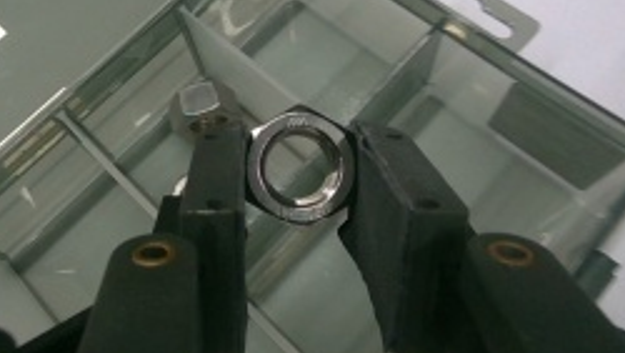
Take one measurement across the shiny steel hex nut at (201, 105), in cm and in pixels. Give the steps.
Physical size ≈ 2.2 cm
Edge pixels: (171, 116), (232, 95)
Size in the image = sqrt((232 - 171)^2 + (116 - 95)^2) = 65 px
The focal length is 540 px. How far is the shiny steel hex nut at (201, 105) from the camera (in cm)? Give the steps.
Depth = focal length * physical size / size in the image = 540 * 2.2 / 65 = 18.3 cm
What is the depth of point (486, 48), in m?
0.15
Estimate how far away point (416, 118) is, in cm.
18.5
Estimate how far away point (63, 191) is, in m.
0.19
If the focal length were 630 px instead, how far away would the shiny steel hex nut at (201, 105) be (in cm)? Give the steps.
Depth = focal length * physical size / size in the image = 630 * 2.2 / 65 = 21.3 cm
